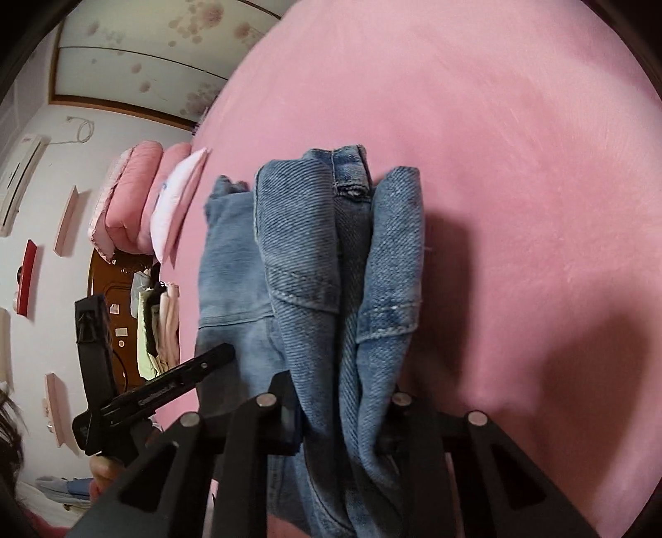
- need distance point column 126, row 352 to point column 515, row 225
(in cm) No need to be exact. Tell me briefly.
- Somewhere around 174 cm.
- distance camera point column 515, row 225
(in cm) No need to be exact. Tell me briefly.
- 8 cm.
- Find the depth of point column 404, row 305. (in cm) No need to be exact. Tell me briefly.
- Maybe 8 cm.
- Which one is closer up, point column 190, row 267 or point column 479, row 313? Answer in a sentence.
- Point column 479, row 313 sits closer.
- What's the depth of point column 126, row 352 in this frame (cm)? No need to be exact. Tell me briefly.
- Somewhere near 112 cm.
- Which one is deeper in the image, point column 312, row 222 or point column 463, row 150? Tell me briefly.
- Point column 463, row 150, I'd say.
